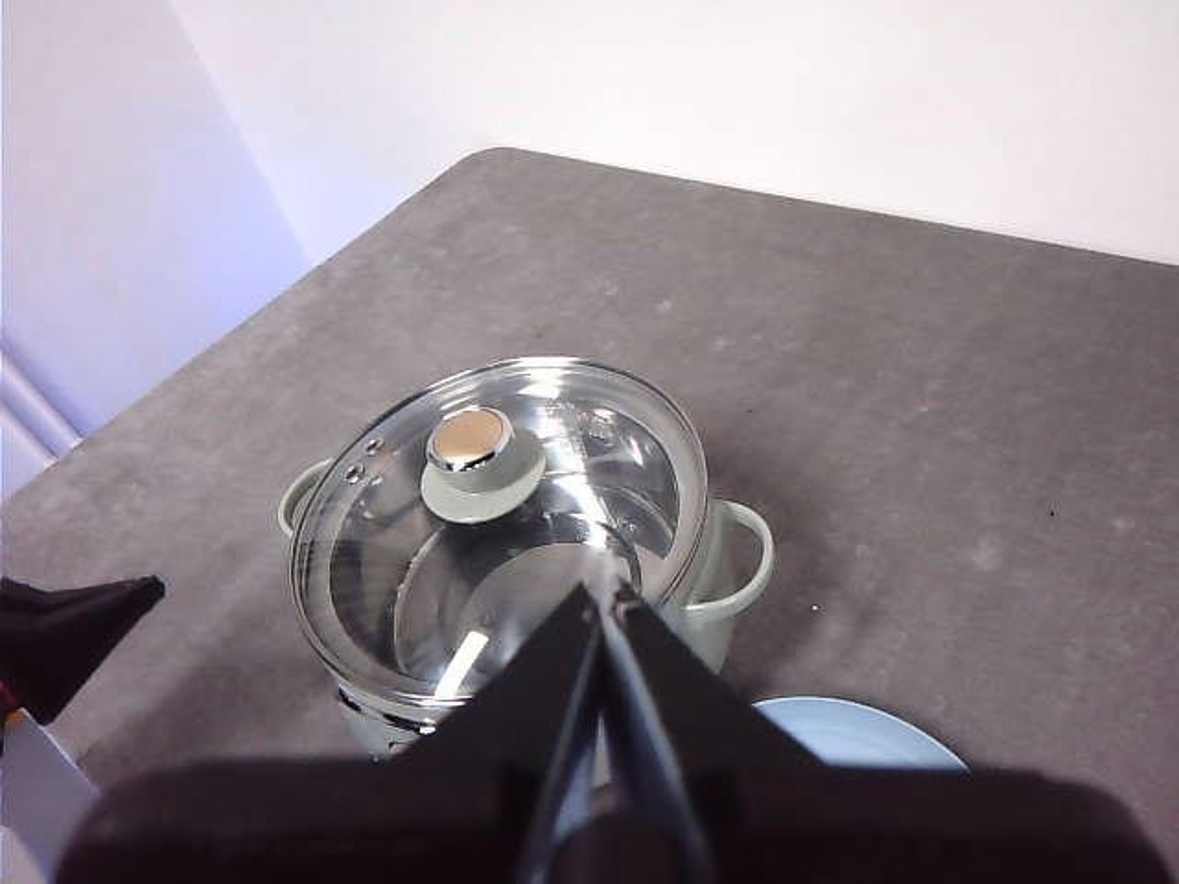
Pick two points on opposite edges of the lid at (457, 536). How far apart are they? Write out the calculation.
Real size ≈ 23.7 cm
Endpoints: (301, 610), (689, 427)
Size in pixels = √((689 - 301)² + (610 - 427)²) = 429 px
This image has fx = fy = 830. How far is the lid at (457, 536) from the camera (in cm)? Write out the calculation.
Depth = focal length · real size / size in pixels = 830 · 23.7 / 429 = 45.9 cm
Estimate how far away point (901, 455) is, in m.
0.60
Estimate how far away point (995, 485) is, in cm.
56.8
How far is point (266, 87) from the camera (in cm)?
138.4
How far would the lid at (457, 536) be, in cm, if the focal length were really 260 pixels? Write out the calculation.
Depth = focal length · real size / size in pixels = 260 · 23.7 / 429 = 14.4 cm
